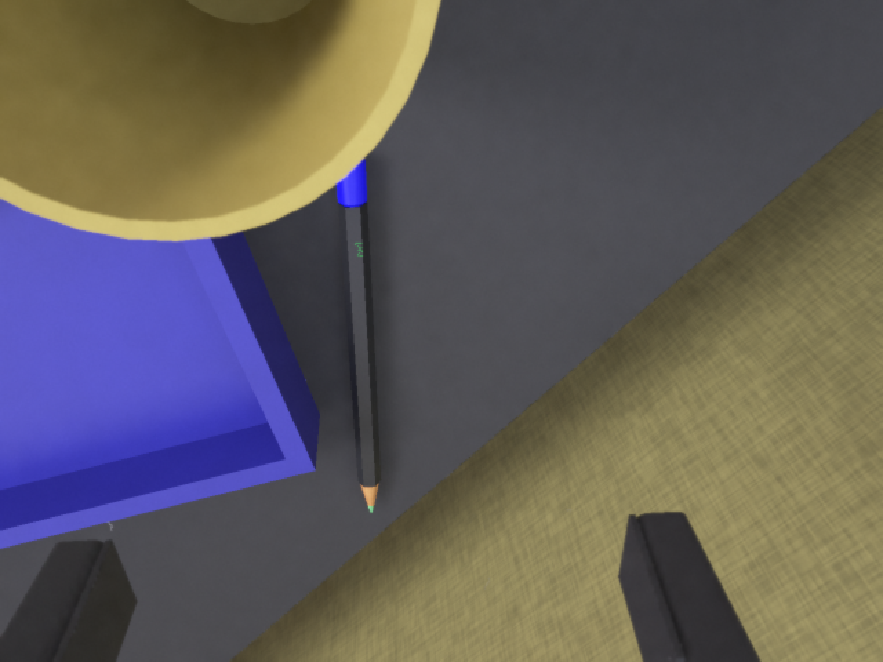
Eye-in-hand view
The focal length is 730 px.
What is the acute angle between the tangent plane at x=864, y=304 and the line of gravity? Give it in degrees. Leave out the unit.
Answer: 0
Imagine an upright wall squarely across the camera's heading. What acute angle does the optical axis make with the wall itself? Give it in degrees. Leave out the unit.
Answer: 32
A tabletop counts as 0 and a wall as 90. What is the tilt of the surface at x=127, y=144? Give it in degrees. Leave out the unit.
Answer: 83
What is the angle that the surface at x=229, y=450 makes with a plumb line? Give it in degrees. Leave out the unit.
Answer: 0
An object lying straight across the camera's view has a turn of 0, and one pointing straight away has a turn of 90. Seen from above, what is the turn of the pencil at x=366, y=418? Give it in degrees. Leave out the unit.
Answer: 90
